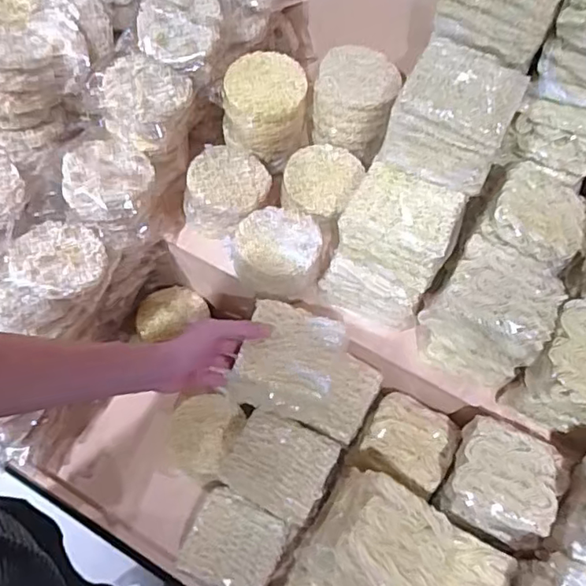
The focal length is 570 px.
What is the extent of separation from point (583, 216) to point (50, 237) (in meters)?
0.664

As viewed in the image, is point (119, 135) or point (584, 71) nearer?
point (584, 71)

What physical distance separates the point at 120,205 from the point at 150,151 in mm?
115

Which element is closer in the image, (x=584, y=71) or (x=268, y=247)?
(x=584, y=71)

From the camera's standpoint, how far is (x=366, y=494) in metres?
0.641

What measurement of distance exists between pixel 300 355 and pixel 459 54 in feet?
1.280

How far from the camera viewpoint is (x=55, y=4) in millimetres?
774

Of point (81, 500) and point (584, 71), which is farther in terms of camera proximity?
point (81, 500)

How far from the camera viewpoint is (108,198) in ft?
2.380

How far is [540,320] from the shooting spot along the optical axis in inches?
23.76

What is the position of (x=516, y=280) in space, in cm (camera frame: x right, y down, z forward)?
(24.8, -1.4, 63.2)

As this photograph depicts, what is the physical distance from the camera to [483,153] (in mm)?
612

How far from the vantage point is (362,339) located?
29.82 inches

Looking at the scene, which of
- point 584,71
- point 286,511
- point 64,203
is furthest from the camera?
point 64,203

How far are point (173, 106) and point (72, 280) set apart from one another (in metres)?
0.264

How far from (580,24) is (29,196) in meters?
0.663

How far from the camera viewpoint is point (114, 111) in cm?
77.5

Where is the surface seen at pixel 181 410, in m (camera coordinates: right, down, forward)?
(-0.163, 0.172, 0.832)

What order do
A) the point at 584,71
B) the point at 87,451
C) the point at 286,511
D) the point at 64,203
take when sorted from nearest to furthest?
the point at 584,71
the point at 286,511
the point at 64,203
the point at 87,451

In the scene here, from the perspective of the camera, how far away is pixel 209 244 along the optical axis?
81.8cm

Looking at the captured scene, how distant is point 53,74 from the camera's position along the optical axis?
769 mm

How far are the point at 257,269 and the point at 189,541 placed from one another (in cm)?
37.0

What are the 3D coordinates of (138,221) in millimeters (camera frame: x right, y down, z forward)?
(-211, -97, 775)
